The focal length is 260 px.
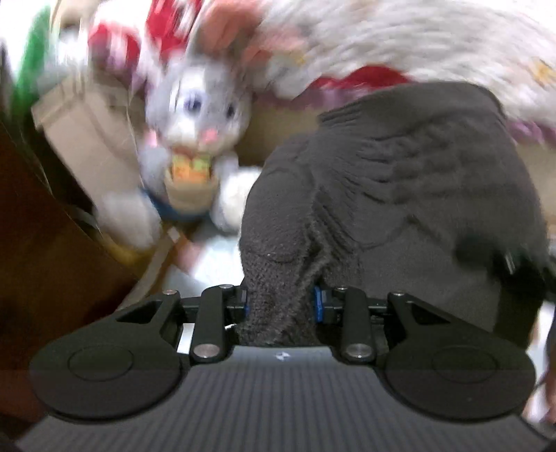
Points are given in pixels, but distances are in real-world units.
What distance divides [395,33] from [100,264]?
0.540m

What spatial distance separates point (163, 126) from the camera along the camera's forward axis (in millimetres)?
379

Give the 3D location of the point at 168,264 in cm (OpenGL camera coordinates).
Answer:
(-21.2, -8.6, -46.0)

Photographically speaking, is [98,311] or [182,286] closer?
[98,311]

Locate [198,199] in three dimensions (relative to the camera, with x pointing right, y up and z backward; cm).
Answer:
(-13.5, 3.2, -41.9)

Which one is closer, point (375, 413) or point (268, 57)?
point (375, 413)

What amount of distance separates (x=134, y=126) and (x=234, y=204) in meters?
0.317

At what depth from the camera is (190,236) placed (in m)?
0.514

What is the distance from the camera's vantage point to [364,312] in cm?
8.3

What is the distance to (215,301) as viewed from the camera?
9.1 centimetres

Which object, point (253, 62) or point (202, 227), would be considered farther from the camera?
point (202, 227)

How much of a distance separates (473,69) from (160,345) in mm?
438

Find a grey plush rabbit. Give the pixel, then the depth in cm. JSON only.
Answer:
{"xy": [198, 139], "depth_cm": 38.8}

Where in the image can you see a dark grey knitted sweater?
(400, 195)

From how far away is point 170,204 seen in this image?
410 millimetres

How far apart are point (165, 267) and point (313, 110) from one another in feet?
1.304

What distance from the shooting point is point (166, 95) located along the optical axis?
1.186 feet

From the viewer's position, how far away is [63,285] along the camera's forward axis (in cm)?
25.3

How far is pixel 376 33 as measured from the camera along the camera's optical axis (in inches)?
11.32
